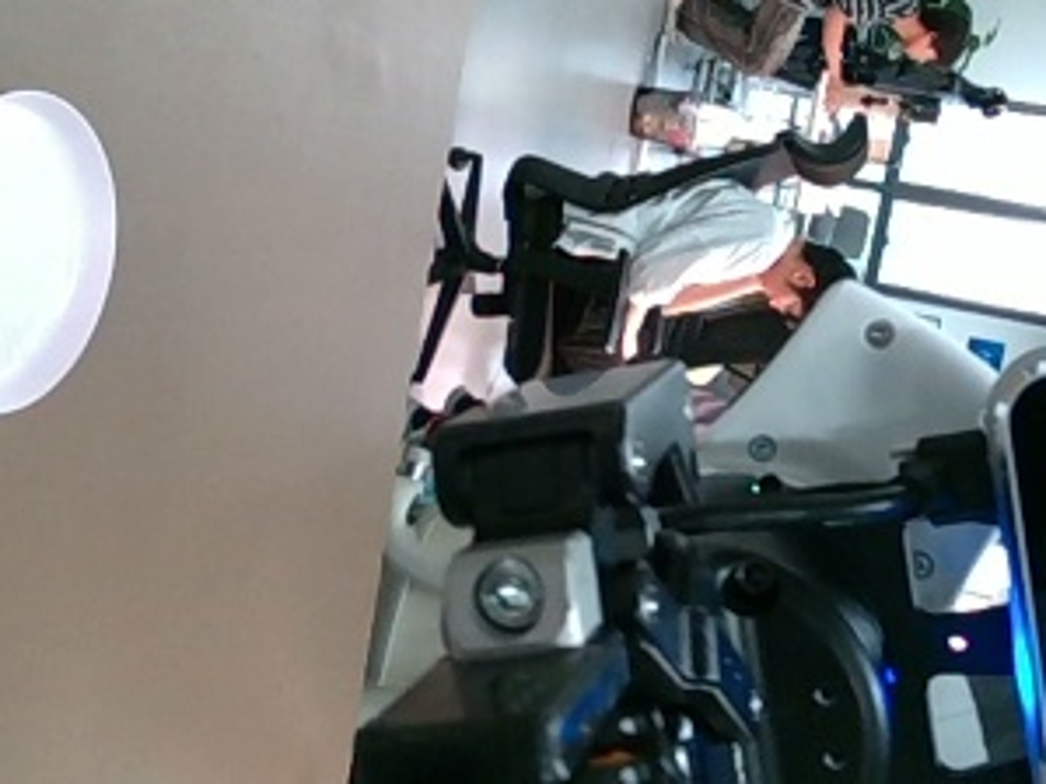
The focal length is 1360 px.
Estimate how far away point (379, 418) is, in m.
1.39
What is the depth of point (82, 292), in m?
0.83
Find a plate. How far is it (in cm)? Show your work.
Pixel: (1, 222)
Edges: (0, 96), (0, 411)
Span in the image = 411 − 96 = 315 px
Real span ≈ 17.8 cm
Distance from the camera = focal length × real span / span in the image = 1360 × 17.8 / 315 = 76.9 cm
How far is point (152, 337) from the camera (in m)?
0.94
